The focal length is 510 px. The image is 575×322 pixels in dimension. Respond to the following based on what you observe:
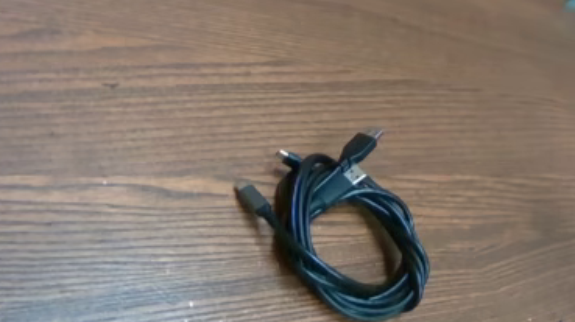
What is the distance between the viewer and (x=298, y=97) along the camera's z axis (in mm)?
430

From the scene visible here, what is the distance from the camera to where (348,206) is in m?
0.383

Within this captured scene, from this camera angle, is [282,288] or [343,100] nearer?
[282,288]

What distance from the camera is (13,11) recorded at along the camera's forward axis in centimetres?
34.3

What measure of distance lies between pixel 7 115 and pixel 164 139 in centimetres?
9.1

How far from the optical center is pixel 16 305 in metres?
0.240

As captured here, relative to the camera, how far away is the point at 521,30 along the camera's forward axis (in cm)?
77.2

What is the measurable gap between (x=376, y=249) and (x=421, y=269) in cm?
3.6

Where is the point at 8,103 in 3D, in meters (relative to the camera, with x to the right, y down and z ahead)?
(-0.163, -0.033, 0.301)

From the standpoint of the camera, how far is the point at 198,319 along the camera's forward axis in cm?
27.8

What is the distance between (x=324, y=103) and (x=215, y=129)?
11.6 centimetres

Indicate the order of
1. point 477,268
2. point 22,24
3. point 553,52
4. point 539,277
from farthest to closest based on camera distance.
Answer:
point 553,52, point 539,277, point 477,268, point 22,24

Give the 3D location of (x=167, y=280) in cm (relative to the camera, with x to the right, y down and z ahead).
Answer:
(-6.7, 6.8, 28.3)

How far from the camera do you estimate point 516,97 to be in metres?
0.632

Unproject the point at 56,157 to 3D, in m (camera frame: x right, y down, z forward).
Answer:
(-0.133, -0.001, 0.295)

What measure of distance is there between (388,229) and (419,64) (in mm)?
253

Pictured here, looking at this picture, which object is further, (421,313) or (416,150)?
(416,150)

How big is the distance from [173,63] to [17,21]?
0.103 m

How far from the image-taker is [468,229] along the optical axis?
43.7 centimetres

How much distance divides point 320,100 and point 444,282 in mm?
183

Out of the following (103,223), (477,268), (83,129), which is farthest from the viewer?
(477,268)

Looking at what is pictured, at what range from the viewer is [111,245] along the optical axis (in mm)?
280

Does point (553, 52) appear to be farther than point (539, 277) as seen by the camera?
Yes
